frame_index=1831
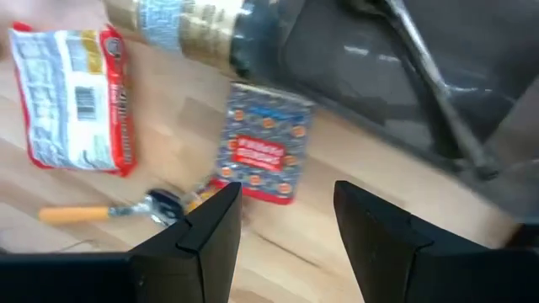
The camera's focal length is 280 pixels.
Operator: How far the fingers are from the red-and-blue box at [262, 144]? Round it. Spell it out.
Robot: Nine centimetres
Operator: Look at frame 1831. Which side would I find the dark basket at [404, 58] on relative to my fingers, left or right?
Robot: Right
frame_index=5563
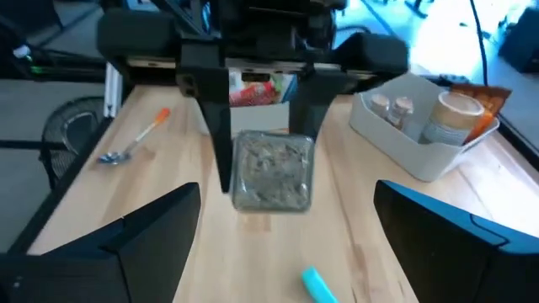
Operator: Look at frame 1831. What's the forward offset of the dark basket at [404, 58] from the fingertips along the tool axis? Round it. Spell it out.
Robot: Thirteen centimetres
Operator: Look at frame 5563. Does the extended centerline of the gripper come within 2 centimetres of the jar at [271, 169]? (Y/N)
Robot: Y
